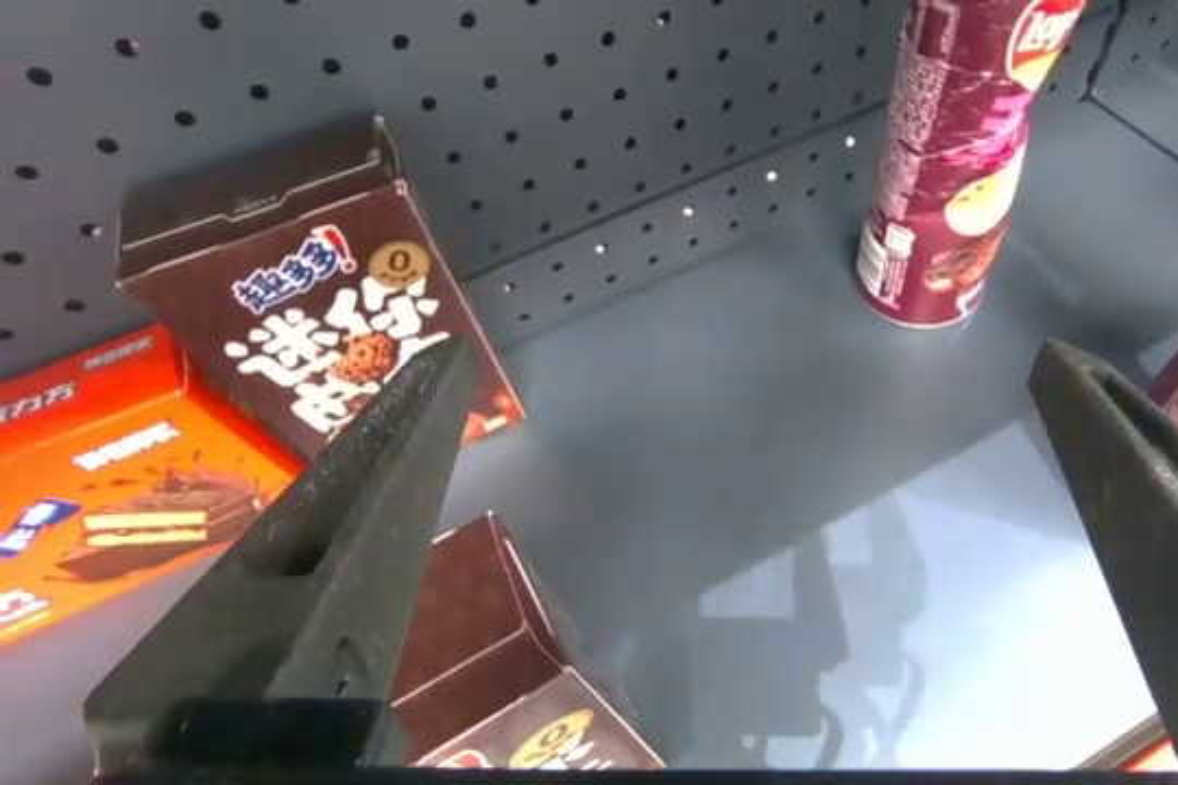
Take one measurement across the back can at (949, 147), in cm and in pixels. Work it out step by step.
Actual size ≈ 5.5 cm
Edges: (889, 126), (1019, 172)
Size in pixels = sqrt((1019 - 889)^2 + (172 - 126)^2) = 138 px
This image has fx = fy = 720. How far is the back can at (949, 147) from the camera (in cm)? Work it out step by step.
Depth = focal length * actual size / size in pixels = 720 * 5.5 / 138 = 28.7 cm
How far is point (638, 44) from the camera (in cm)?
29.0
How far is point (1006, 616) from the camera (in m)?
0.283
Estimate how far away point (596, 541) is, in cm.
31.3
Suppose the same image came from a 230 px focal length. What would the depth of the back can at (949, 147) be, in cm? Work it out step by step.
Depth = focal length * actual size / size in pixels = 230 * 5.5 / 138 = 9.2 cm
